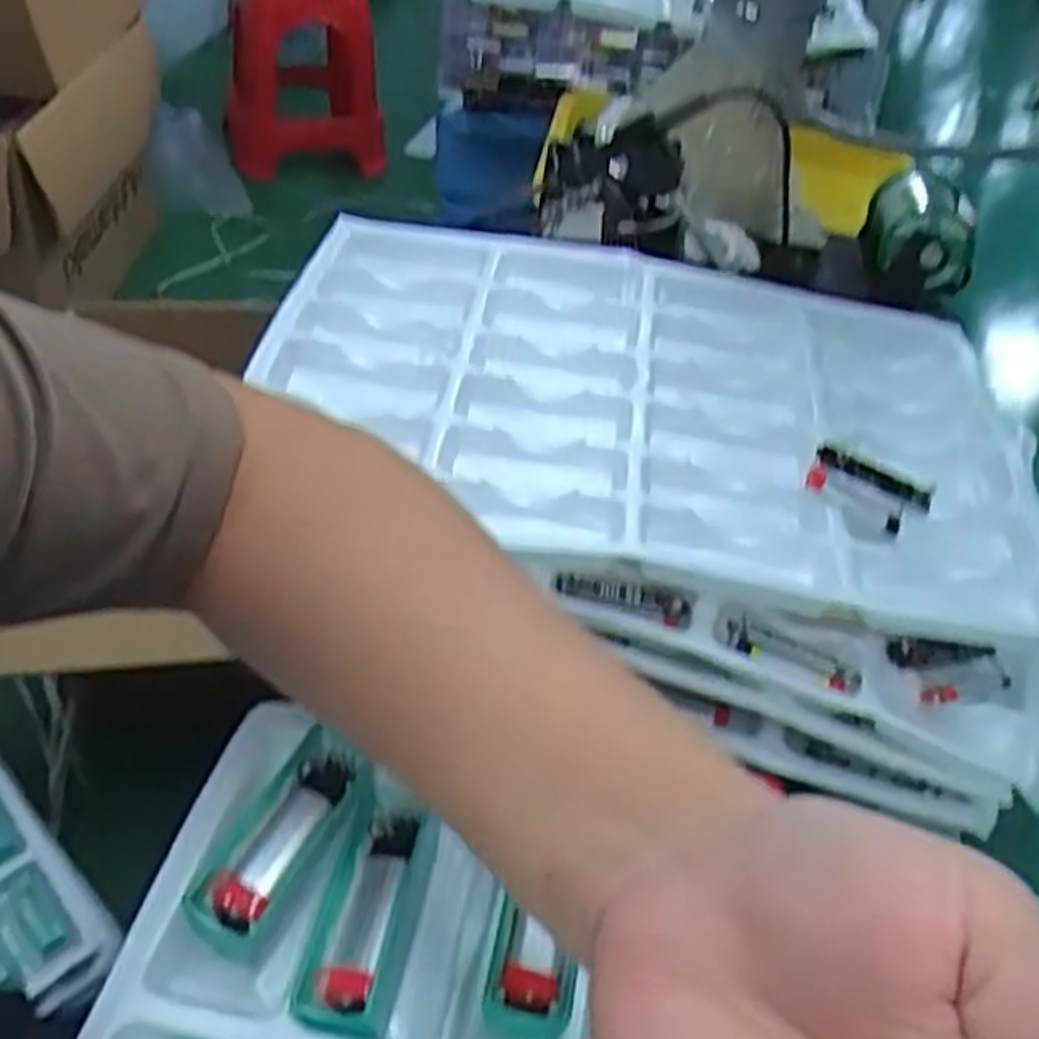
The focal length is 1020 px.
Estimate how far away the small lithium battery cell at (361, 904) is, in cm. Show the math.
Edge pixels: (392, 817), (336, 1014)
Physical span ≈ 6.8 cm
Span in pixels = √((392 − 336)² + (1014 − 817)²) = 205 px
Distance = focal length × physical span ÷ span in pixels = 1020 × 6.8 ÷ 205 = 33.8 cm
